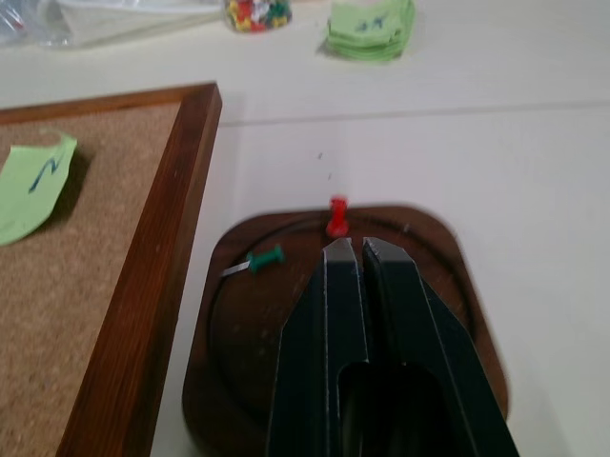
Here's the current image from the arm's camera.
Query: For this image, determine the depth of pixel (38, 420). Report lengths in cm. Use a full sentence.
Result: Measured from the camera, pixel (38, 420) is 11.0 centimetres away.
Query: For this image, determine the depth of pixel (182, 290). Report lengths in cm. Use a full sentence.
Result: Measured from the camera, pixel (182, 290) is 14.3 centimetres away.
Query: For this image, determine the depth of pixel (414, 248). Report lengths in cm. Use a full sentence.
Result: Measured from the camera, pixel (414, 248) is 14.4 centimetres away.
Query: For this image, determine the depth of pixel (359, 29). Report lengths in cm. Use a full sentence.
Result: Measured from the camera, pixel (359, 29) is 26.9 centimetres away.
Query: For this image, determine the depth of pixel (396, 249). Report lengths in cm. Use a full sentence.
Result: Measured from the camera, pixel (396, 249) is 8.1 centimetres away.
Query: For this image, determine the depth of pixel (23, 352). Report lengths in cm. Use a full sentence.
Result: Measured from the camera, pixel (23, 352) is 12.5 centimetres away.
